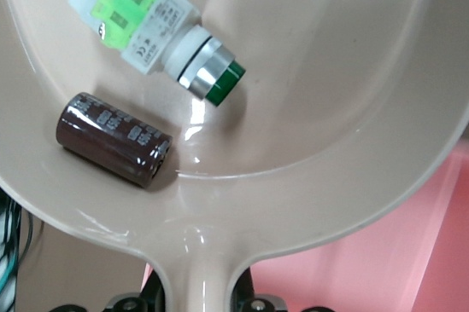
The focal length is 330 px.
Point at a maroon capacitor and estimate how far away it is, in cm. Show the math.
Pixel: (114, 139)
Opposite edges: (61, 113), (161, 164)
Apparent size = √((161 − 61)² + (164 − 113)²) = 112 px
True size ≈ 5.6 cm
Depth = focal length × true size ÷ apparent size = 330 × 5.6 ÷ 112 = 16.5 cm
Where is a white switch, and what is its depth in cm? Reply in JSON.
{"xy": [160, 31], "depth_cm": 16.5}
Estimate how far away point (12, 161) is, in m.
0.144
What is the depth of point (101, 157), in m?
0.169
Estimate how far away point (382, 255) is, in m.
0.401
